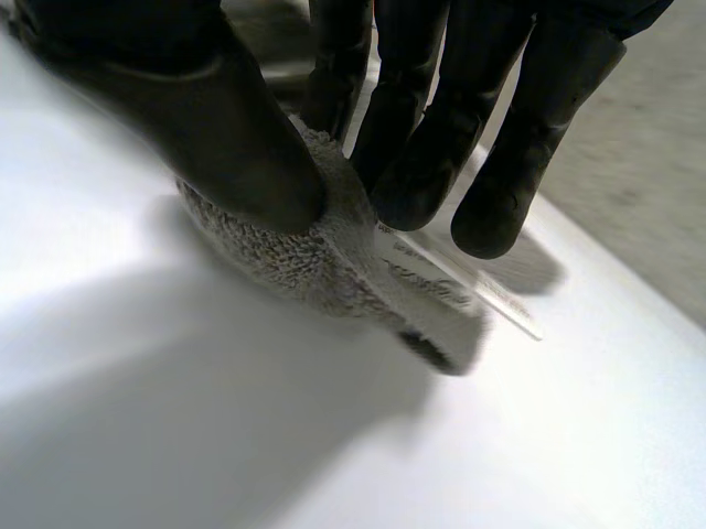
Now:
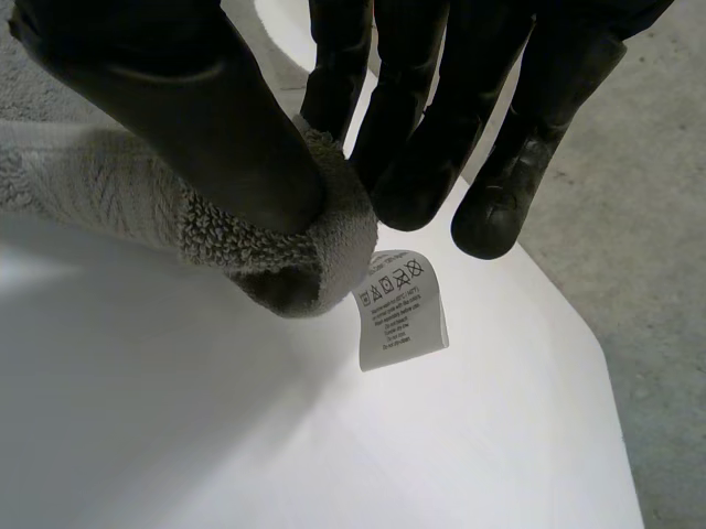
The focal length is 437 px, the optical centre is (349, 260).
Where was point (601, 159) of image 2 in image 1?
out of view
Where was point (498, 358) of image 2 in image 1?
out of view
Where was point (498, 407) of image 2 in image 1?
out of view
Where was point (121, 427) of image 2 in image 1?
out of view
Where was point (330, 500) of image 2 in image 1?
out of view
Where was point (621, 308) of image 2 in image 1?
out of view
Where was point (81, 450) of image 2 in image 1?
out of view
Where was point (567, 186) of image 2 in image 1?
out of view
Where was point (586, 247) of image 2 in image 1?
out of view
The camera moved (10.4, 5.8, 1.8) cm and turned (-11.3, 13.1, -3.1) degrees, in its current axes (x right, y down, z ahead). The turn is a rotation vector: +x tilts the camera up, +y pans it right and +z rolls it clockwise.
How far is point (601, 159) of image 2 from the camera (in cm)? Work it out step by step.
In image 1: out of view, so can't triangulate
Estimated depth: about 58.7 cm
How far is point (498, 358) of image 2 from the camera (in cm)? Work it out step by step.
In image 1: out of view, so can't triangulate
Estimated depth: about 34.1 cm
